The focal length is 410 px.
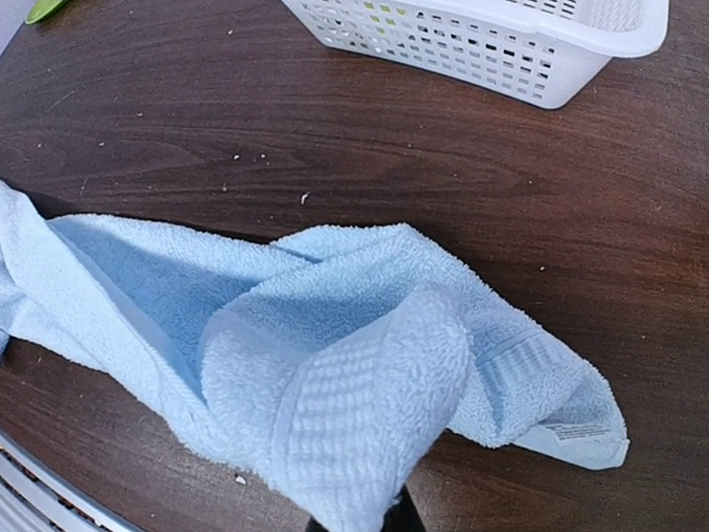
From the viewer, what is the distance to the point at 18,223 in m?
0.30

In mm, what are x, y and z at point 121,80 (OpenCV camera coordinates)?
(-241, -190, 344)

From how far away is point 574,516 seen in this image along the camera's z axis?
0.17m

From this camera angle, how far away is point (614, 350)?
0.640 feet

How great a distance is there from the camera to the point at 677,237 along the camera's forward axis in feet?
0.67

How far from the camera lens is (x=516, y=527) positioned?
7.05 inches

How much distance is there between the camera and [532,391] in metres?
0.16

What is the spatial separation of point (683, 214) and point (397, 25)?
219 millimetres

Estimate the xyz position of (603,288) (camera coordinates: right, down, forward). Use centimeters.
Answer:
(14.4, 1.3, 20.6)

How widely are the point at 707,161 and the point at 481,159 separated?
17.6cm

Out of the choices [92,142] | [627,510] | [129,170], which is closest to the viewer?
[627,510]

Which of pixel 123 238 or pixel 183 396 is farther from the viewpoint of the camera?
pixel 123 238

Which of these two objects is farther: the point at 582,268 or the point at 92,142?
the point at 92,142

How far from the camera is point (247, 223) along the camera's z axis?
0.26m

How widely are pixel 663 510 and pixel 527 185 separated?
0.717 ft

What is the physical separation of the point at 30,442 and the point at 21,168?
0.30 m

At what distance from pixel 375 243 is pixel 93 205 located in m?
0.25

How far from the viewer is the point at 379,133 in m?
0.26

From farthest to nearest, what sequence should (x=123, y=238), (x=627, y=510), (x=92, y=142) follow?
(x=92, y=142) → (x=123, y=238) → (x=627, y=510)

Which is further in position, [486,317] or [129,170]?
[129,170]

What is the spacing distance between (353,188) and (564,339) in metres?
0.15

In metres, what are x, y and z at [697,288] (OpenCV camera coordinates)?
(0.213, 0.015, 0.192)

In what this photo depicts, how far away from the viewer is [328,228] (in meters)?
0.23
